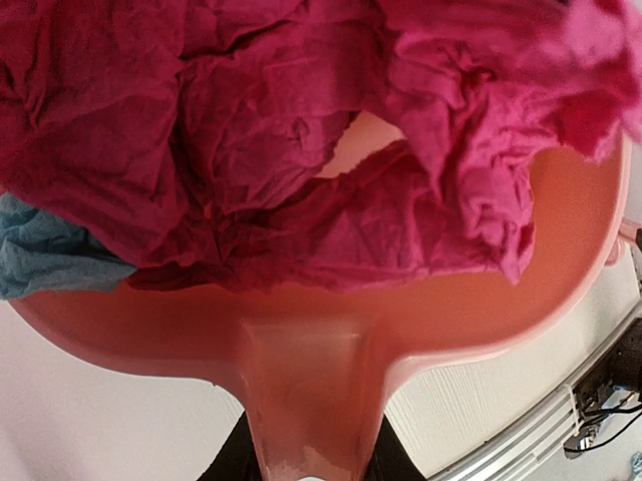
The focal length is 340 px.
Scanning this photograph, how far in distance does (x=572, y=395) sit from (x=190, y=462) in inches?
19.97

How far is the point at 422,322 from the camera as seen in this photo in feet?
0.227

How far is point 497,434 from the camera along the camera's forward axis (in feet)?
1.121

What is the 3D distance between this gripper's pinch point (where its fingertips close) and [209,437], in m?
0.291

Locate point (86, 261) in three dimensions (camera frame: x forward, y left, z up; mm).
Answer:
(57, 44, -5)

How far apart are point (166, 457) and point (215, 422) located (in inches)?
3.12

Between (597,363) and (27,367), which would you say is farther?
(597,363)

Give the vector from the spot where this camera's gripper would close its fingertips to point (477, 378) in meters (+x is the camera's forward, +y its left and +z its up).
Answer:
(0.254, -0.198, -0.117)

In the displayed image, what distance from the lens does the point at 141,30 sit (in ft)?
0.153

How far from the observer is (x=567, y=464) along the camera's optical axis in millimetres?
339

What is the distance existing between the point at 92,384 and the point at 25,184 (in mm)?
359

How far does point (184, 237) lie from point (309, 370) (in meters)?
0.034

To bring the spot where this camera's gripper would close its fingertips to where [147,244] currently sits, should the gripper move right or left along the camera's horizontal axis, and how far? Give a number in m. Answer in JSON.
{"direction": "left", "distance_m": 0.029}

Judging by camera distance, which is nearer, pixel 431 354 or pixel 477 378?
pixel 431 354

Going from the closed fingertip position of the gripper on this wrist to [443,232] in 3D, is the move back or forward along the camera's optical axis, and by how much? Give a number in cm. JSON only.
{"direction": "back", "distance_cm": 3.4}

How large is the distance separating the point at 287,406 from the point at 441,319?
38 millimetres

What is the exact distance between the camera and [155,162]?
0.053m

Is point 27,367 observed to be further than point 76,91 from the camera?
Yes

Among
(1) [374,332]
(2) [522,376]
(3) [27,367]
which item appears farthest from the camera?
(2) [522,376]

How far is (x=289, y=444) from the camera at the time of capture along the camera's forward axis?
64mm

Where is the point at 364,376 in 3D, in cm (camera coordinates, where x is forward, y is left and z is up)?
(6.2, -1.0, -2.8)

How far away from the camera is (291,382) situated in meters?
0.062

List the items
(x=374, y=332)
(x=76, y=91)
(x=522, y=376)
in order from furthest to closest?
(x=522, y=376) → (x=374, y=332) → (x=76, y=91)

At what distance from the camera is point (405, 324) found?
0.069 meters

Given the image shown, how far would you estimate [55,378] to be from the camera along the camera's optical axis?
0.294 m

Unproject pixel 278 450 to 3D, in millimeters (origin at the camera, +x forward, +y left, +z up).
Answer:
(63, 7, -46)

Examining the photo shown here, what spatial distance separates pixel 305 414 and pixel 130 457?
379 millimetres
